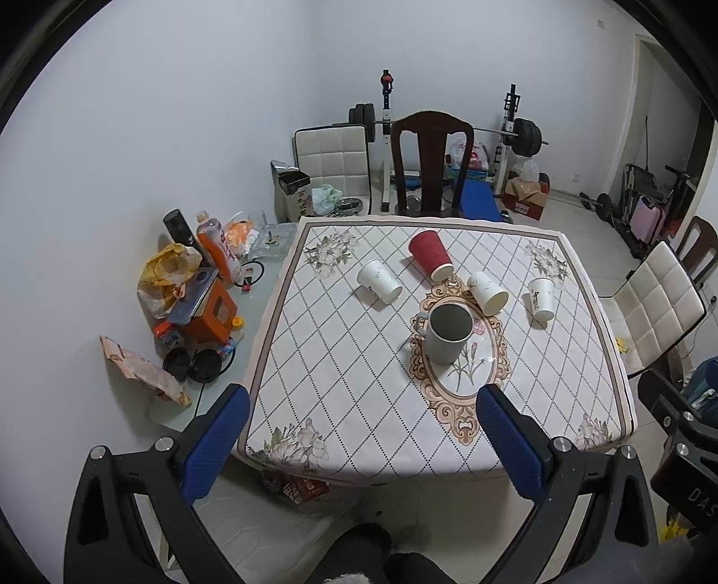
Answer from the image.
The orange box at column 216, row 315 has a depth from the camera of 55.6 centimetres.
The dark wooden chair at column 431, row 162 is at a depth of 122.5 centimetres.
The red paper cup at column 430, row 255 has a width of 8.1 centimetres.
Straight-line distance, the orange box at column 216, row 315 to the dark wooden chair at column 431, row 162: 120.6 centimetres.
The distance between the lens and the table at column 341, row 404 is 49.5 centimetres.
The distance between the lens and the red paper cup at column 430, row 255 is 63.6 centimetres.
